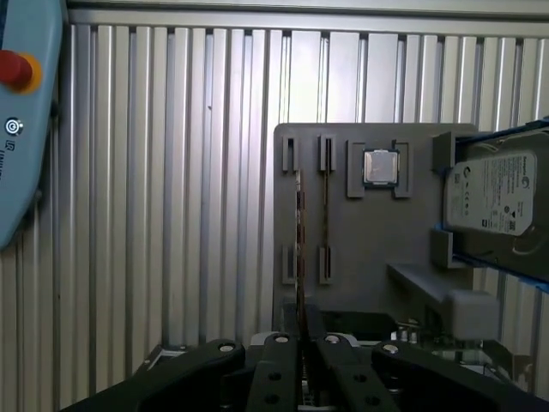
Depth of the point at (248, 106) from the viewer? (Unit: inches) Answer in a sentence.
Looking through the camera, the point at (248, 106) is about 13.6 inches away.
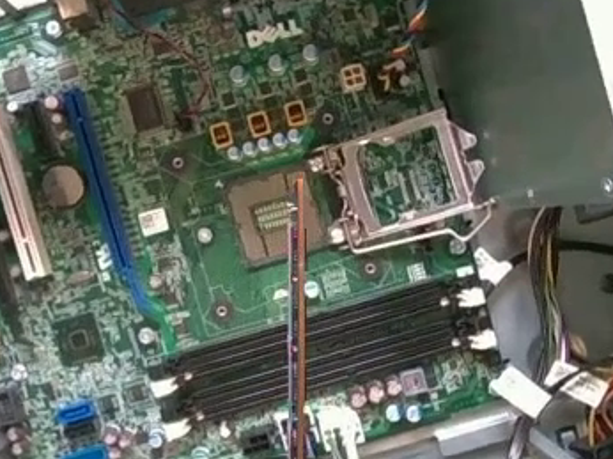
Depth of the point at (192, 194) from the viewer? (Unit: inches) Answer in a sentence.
Looking through the camera, the point at (192, 194) is about 13.3 inches away.
